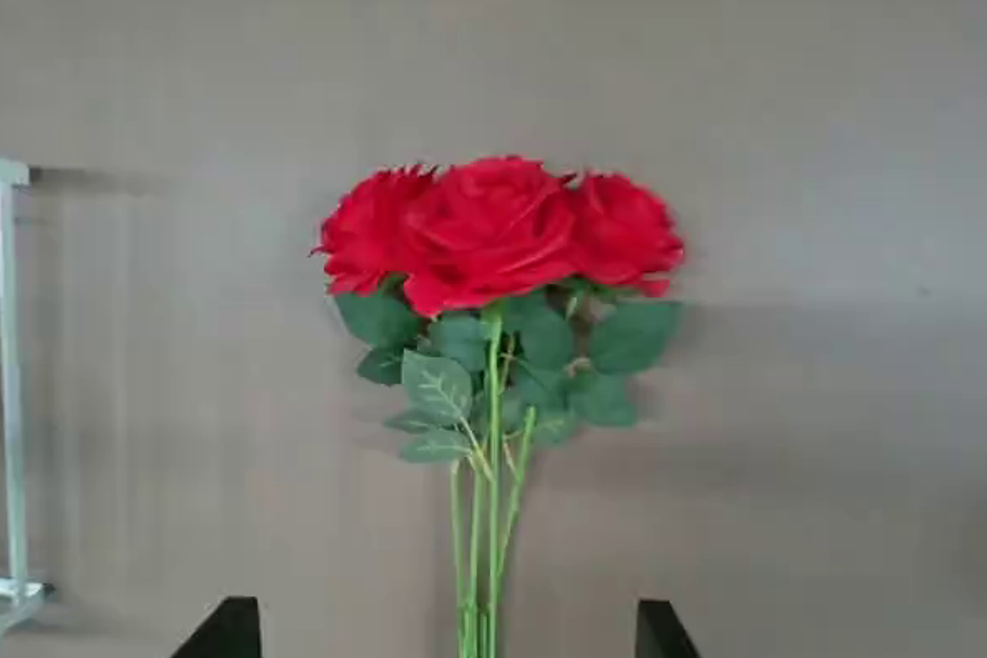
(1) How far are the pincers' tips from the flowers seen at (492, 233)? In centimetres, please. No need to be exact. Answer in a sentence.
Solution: The separation between the fingertips and the flowers seen at (492, 233) measures 22 cm.
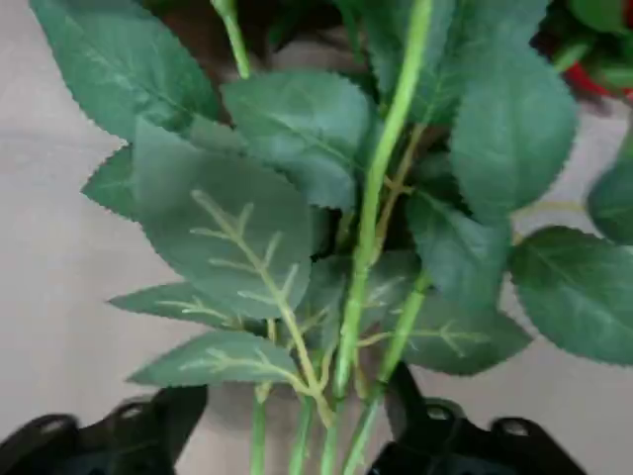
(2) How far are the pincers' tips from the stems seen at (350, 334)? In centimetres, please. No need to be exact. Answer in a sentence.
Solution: The separation between the fingertips and the stems seen at (350, 334) measures 5 cm.
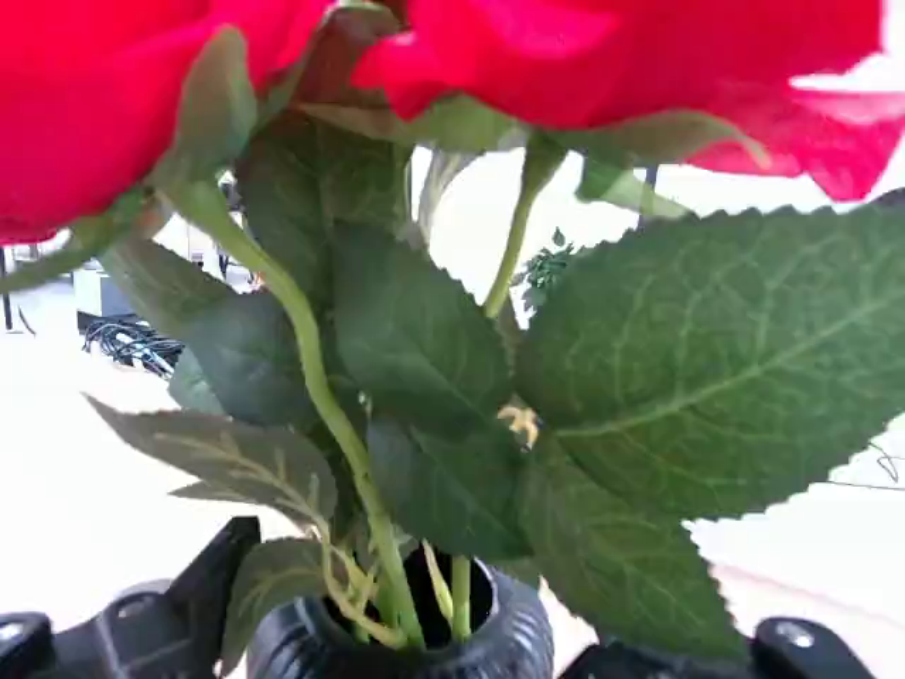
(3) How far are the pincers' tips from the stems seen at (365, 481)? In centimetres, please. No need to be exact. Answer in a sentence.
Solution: The separation between the fingertips and the stems seen at (365, 481) measures 3 cm.
